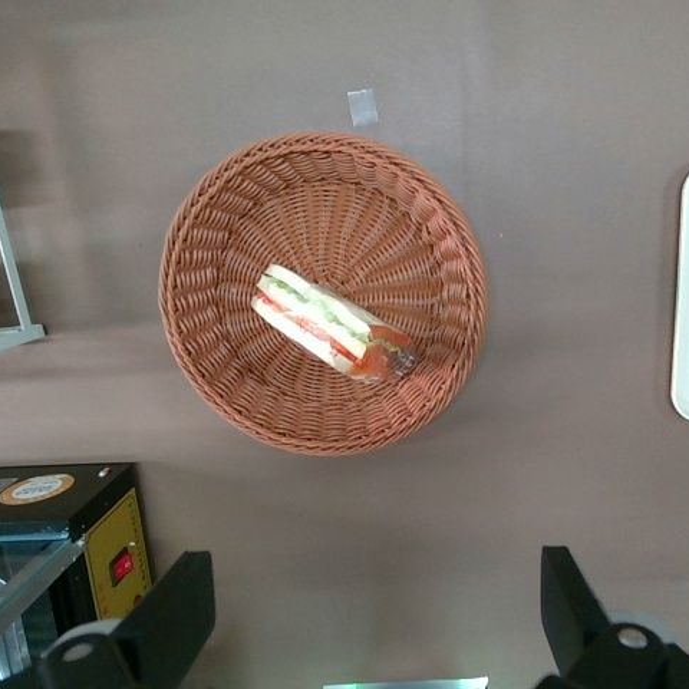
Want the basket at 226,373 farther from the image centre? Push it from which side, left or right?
right
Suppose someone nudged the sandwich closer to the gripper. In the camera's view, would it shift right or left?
right
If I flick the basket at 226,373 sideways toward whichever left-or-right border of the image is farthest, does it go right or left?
right
